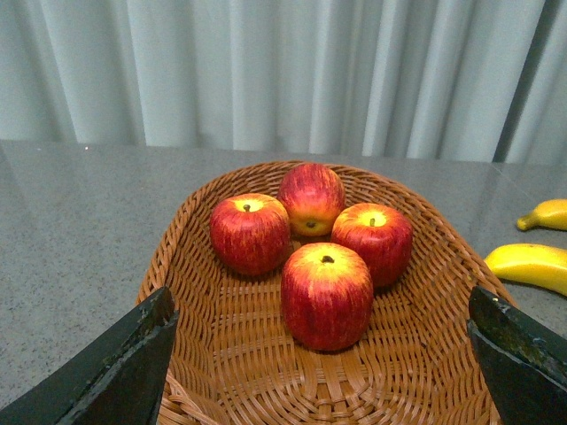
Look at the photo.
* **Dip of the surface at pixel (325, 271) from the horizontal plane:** 4 degrees
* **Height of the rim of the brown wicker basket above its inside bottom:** 0.056 m
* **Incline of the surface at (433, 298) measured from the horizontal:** 59 degrees
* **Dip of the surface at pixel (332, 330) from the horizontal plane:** 90 degrees
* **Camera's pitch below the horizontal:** 29 degrees
